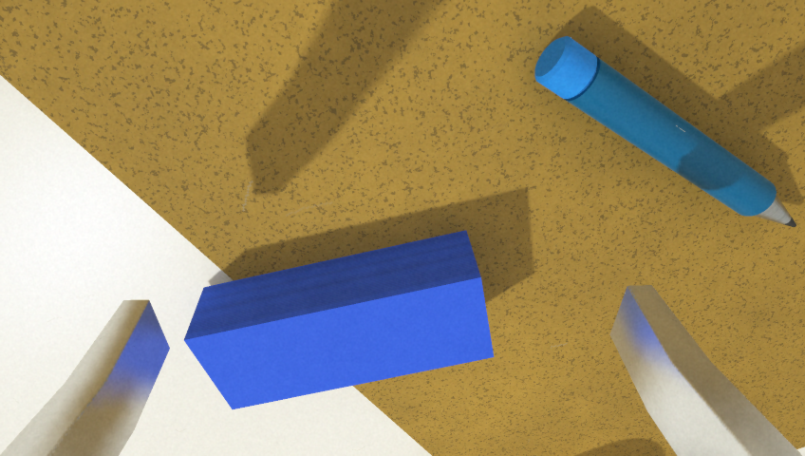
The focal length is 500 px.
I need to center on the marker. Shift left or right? Right.
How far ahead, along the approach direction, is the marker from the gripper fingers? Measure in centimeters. Approximately 2.8 centimetres.
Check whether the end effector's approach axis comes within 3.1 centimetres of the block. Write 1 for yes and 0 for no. 1
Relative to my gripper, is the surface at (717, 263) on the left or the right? Right.
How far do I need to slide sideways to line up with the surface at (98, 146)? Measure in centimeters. 7.3 centimetres to the left.
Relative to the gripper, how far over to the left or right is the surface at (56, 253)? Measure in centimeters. 9.8 centimetres to the left.
